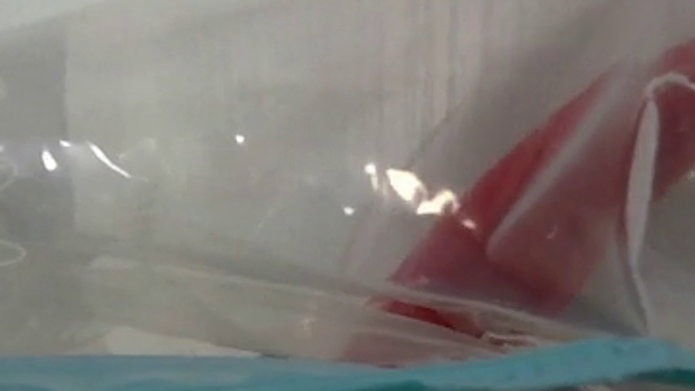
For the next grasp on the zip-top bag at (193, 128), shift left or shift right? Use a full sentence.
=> In this image, the zip-top bag at (193, 128) sits on the gripper's left.
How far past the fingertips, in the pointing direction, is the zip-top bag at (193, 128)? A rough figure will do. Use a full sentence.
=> Along the tool axis, the zip-top bag at (193, 128) sits beyond the tool tip by 2 in.
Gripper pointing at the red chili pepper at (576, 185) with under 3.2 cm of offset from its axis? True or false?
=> false
